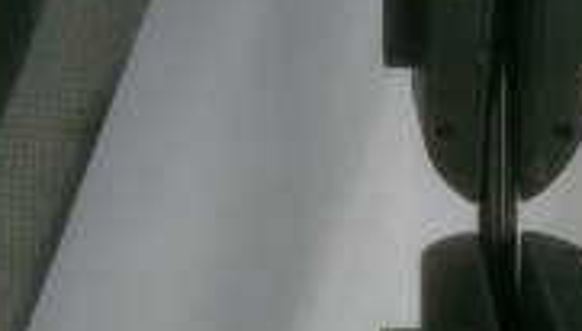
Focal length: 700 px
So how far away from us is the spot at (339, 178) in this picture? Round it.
Somewhere near 17 centimetres.
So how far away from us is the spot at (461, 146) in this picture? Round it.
Somewhere near 8 centimetres.
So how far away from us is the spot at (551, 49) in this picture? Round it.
Somewhere near 8 centimetres.
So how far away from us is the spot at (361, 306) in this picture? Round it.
Somewhere near 17 centimetres.
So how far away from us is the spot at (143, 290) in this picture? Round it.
Somewhere near 17 centimetres.
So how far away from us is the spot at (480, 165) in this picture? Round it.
Somewhere near 8 centimetres.
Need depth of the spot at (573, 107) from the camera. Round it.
9 centimetres, roughly.
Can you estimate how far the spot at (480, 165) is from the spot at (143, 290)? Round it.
Roughly 11 centimetres.
